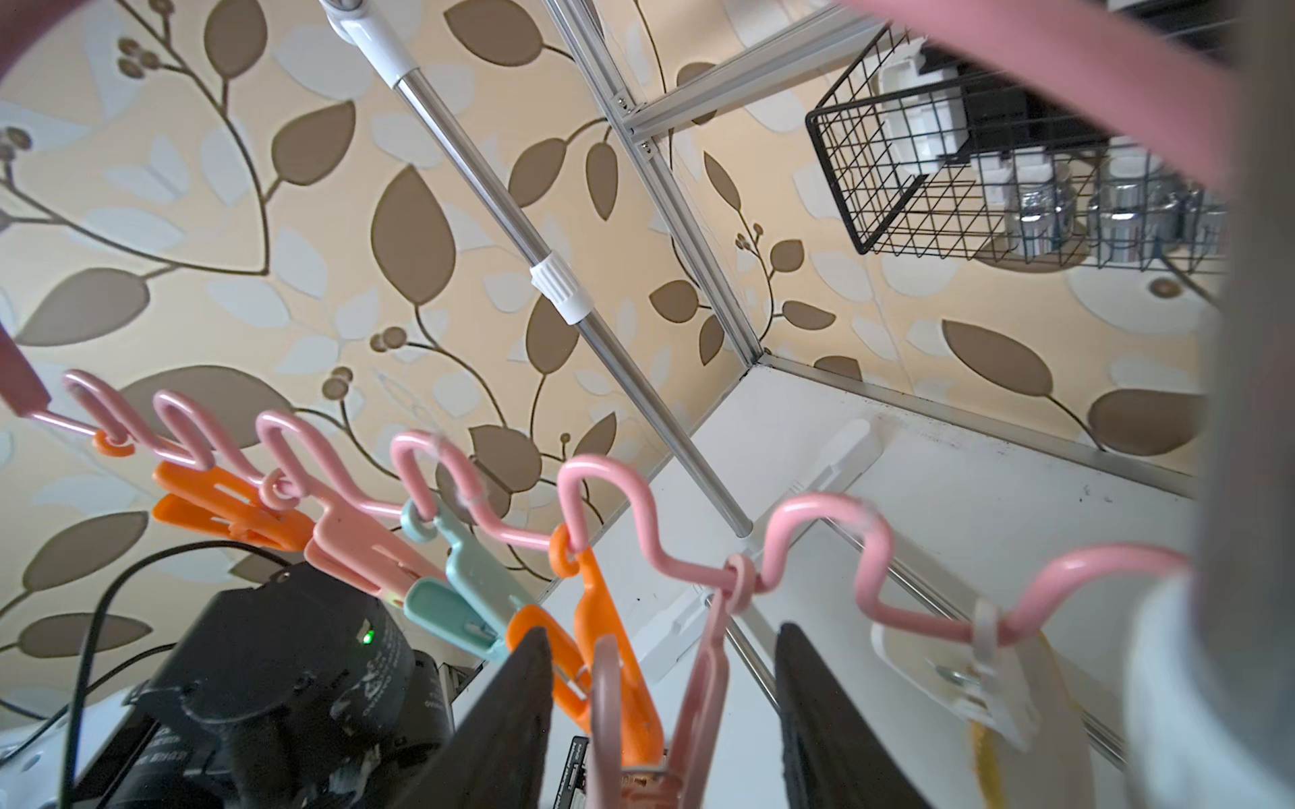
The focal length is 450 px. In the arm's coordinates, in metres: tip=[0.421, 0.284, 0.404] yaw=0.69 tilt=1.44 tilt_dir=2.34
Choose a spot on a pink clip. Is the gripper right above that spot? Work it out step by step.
Pink clip: pixel (703, 692)
Going straight down, the gripper lands at: (660, 654)
Error right in the image ≈ 0.007 m
Error up in the image ≈ -0.007 m
Image right, in the arm's axes = (cos(yaw), sin(yaw)) = (cos(0.69), sin(0.69)) = (0.771, 0.637)
Image up, in the arm's axes = (-sin(yaw), cos(yaw)) = (-0.637, 0.771)
Move = error right × image right + error up × image up = 0.007 × (0.771, 0.637) + (-0.007) × (-0.637, 0.771) = (0.010, -0.001) m
Target = tip + move = (0.421, 0.284) + (0.010, -0.001) = (0.431, 0.283) m
Distance to move = √(0.010² + (-0.001)²) = 0.010 m
Lined up (within 0.02 m)? 0.010 < 0.02, so yes
